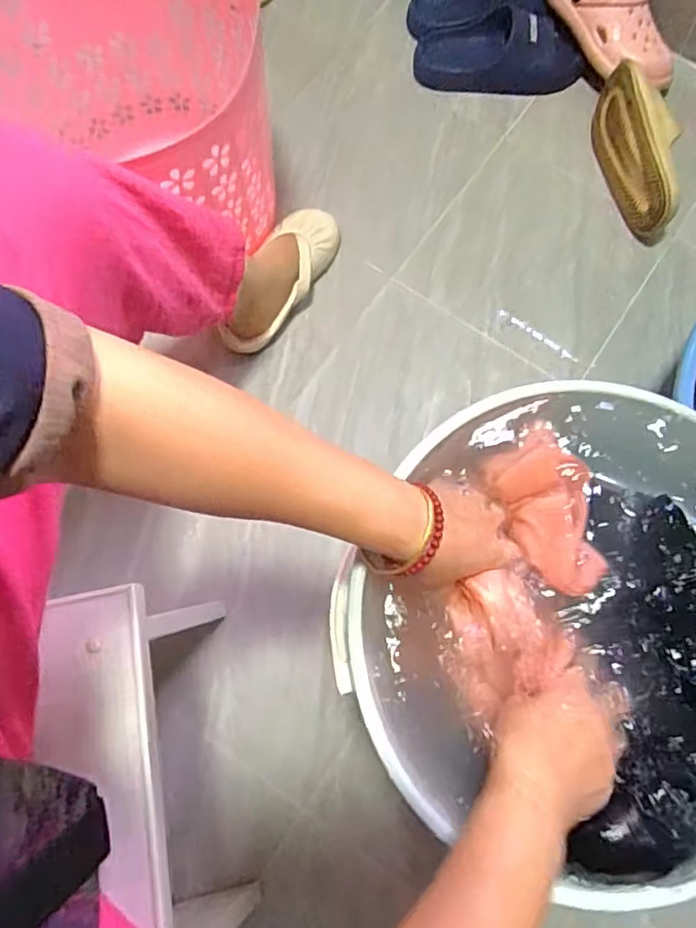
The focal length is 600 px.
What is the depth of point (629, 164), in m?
0.866
